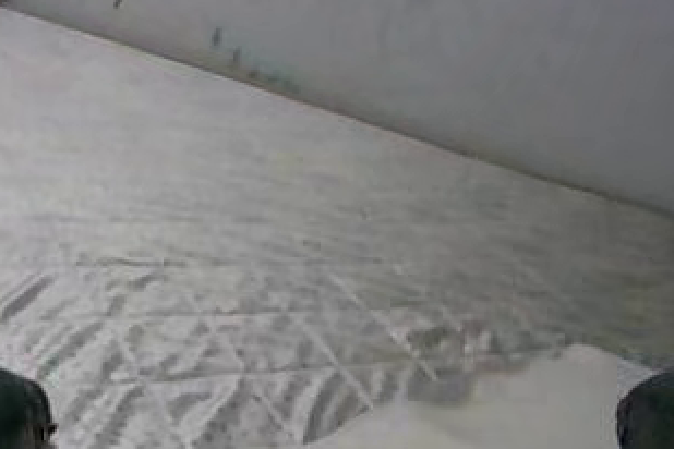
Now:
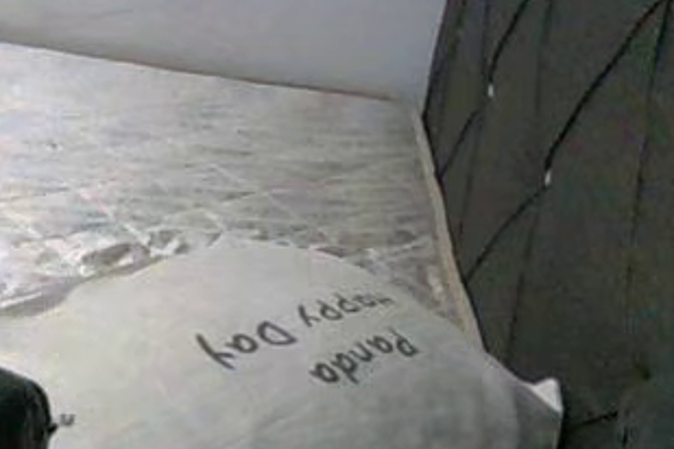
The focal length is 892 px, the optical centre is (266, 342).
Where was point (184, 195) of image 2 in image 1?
[488, 285]
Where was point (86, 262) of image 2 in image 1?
[410, 341]
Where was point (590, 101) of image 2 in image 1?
out of view
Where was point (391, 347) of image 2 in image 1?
out of view
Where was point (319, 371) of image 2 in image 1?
out of view
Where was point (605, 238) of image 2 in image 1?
out of view
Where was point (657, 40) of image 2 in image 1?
out of view
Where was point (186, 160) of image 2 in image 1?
[486, 249]
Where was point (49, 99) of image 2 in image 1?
[353, 166]
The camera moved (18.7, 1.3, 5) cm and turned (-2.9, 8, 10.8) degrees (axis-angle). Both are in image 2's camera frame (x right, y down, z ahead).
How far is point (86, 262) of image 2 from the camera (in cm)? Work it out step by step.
Match in image 1: (410, 341)
Lens distortion: small
Without the rotation = (410, 341) rotated by (2.9, -8, -10.8) degrees = (278, 281)
Disparity in x = 278 − 86 = 192 px
Pixels from centre = 278 − 266 = 12 px
Depth = (focal length × move right − pixels from centre × move ahead) ÷ disparity = (892 × 18.7 − 12 × 5) ÷ 192 = (16680.4 − 60) ÷ 192 = 16620.4 ÷ 192 = 86.6 cm
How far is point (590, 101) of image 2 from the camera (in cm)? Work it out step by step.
Match in image 1: out of view, so can't triangulate
Depth by eye ≈ 62.0 cm
